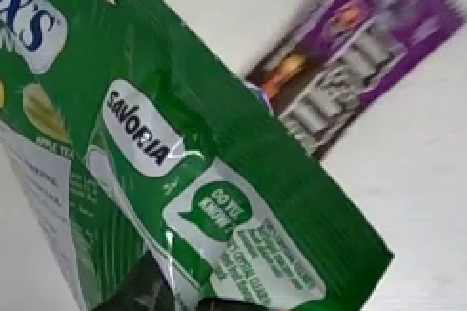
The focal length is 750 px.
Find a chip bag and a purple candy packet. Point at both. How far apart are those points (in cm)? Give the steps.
Chip bag: at (142, 147), depth: about 12.4 cm
Purple candy packet: at (382, 14), depth: about 34.3 cm
Gap in the image plane: about 11.1 cm
Depth gap = 34.3 - 12.4 = 21.9 cm
Total distance = sqrt(gap in the image plane^2 + depth gap^2) = sqrt(11.1^2 + 21.9^2) = 24.6 cm
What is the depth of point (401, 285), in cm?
36.4
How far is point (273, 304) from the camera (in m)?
0.12
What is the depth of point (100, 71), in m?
0.13
